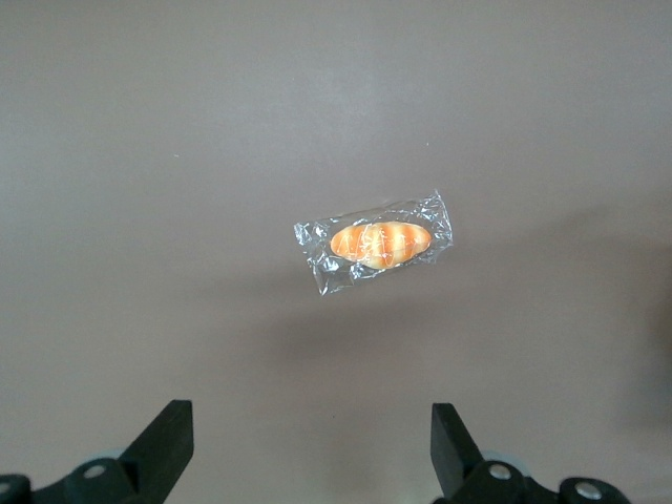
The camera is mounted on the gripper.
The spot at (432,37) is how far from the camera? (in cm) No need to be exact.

Somewhere near 52 centimeters.

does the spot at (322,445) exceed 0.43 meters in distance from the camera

yes

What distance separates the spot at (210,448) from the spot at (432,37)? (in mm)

Roughly 659 millimeters.

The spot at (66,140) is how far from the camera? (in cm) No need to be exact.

The camera is 53 centimeters from the spot at (66,140).

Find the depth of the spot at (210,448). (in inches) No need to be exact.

The depth is 24 inches.

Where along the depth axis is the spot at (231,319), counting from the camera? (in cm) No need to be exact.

About 58 centimeters.

